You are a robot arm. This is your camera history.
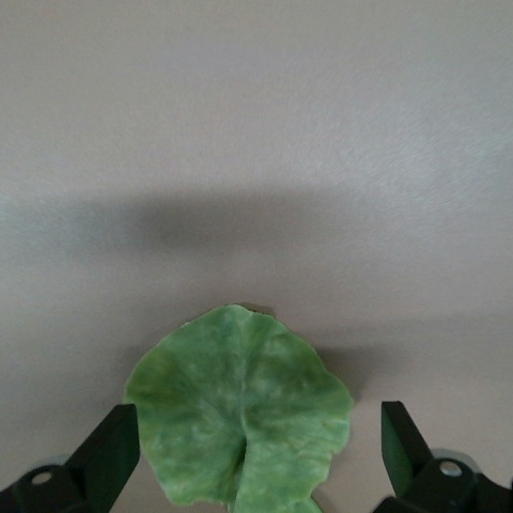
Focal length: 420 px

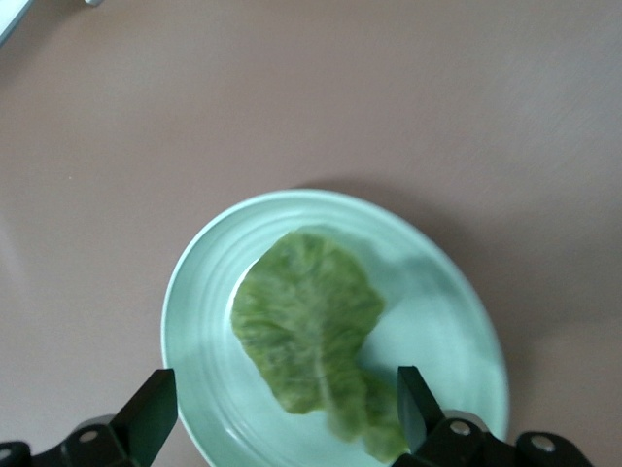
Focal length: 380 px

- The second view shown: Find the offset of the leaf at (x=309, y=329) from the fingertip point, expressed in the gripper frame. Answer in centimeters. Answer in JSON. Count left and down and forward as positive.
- {"left_cm": -0.9, "down_cm": -0.3, "forward_cm": 4.3}
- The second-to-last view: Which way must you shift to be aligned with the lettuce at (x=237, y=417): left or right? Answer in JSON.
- {"value": "left"}
